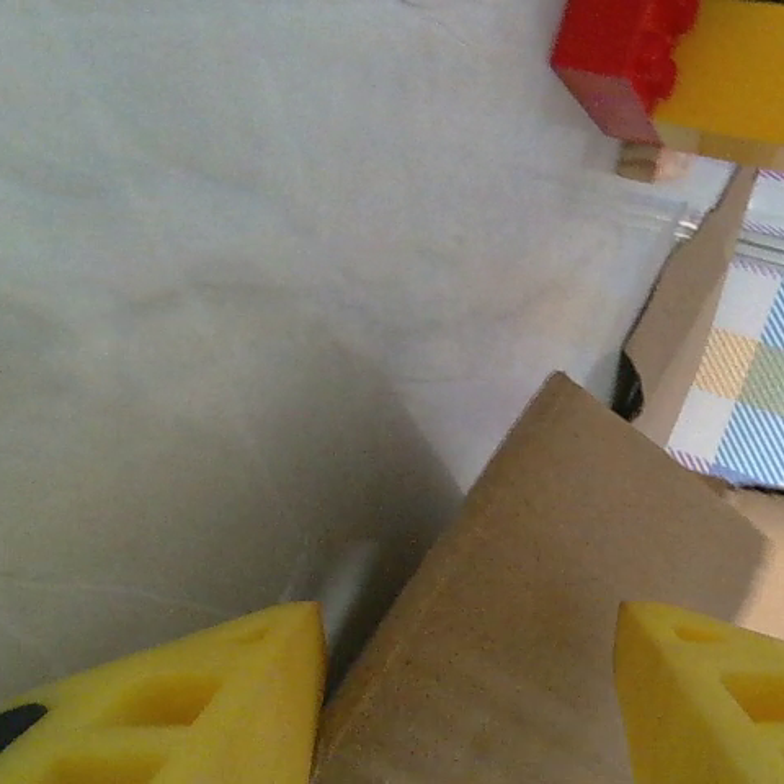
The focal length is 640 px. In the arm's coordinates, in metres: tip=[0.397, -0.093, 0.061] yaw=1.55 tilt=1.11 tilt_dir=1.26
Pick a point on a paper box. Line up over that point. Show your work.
Paper box: at (482, 678)
Going straight down, the gripper lands at: (246, 530)
Error right in the picture ~ 0.002 m
Error up in the picture ~ -0.016 m
Picture right, in the arm's axes = (cos(yaw), sin(yaw)) = (cos(1.55), sin(1.55)) = (0.021, 1.000)
Picture up, in the arm's axes = (-sin(yaw), cos(yaw)) = (-1.000, 0.021)
Move = error right * picture right + error up * picture up = 0.002 * (0.021, 1.000) + (-0.016) * (-1.000, 0.021) = (0.016, 0.002) m
Target = tip + move = (0.397, -0.093) + (0.016, 0.002) = (0.413, -0.091) m
Length of the move = sqrt(0.016**2 + 0.002**2) = 0.016 m
Lined up already (within 0.02 m)? 0.016 < 0.02, so yes
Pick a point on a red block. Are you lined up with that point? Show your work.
Red block: at (613, 48)
Going straight down, the gripper lands at: (246, 530)
Error right in the picture ~ 0.115 m
Error up in the picture ~ 0.052 m
Picture right, in the arm's axes = (cos(yaw), sin(yaw)) = (cos(1.55), sin(1.55)) = (0.021, 1.000)
Picture up, in the arm's axes = (-sin(yaw), cos(yaw)) = (-1.000, 0.021)
Move = error right * picture right + error up * picture up = 0.115 * (0.021, 1.000) + 0.052 * (-1.000, 0.021) = (-0.050, 0.116) m
Target = tip + move = (0.397, -0.093) + (-0.050, 0.116) = (0.347, 0.023) m
Length of the move = sqrt((-0.050)**2 + 0.116**2) = 0.126 m
Lined up (within 0.02 m)? 0.126 >= 0.02, so no
